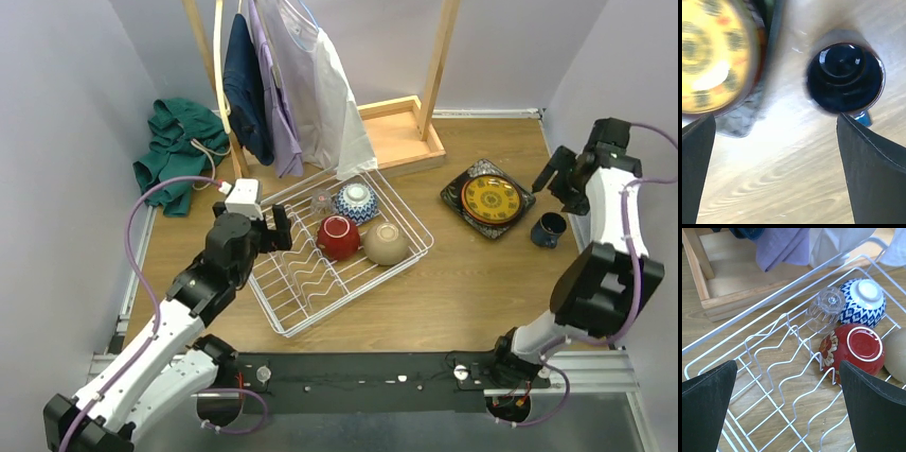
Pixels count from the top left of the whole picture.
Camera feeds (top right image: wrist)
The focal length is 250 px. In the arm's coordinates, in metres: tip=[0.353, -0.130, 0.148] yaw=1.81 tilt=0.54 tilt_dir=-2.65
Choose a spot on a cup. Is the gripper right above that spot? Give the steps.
Cup: pixel (845, 78)
Spot straight below the gripper: (799, 60)
Offset right in the image ≈ 0.051 m
Offset up in the image ≈ -0.012 m
Image right, in the arm's axes = (cos(yaw), sin(yaw)) = (cos(1.81), sin(1.81)) = (-0.237, 0.972)
Image up, in the arm's axes = (-sin(yaw), cos(yaw)) = (-0.972, -0.237)
Move = offset right × image right + offset up × image up = 0.051 × (-0.237, 0.972) + (-0.012) × (-0.972, -0.237) = (0.000, 0.052) m
Goal = tip + move = (0.353, -0.130) + (0.000, 0.052) = (0.353, -0.078) m
Length of the move = √(0.000² + 0.052²) = 0.052 m
Lined up (within 0.02 m)? 0.052 ≥ 0.02, so no
